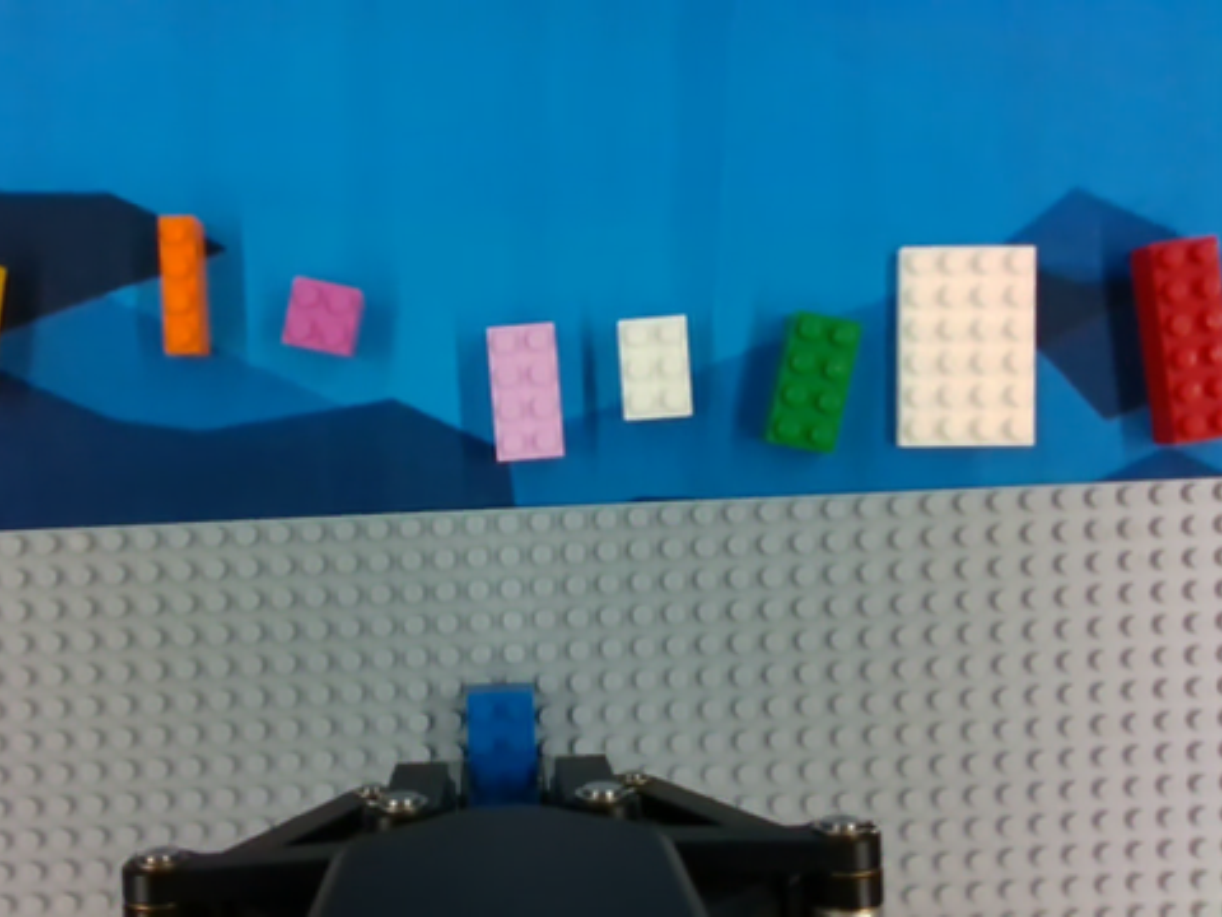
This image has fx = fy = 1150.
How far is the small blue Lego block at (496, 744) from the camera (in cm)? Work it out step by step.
True size ≈ 1.7 cm
Edges: (463, 746), (537, 742)
Size in the image = √((537 − 463)² + (746 − 742)²) = 74 px
Depth = focal length × true size / size in the image = 1150 × 1.7 / 74 = 26.4 cm
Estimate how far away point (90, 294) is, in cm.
28.3
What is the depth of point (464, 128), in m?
0.282
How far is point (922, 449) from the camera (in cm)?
28.5
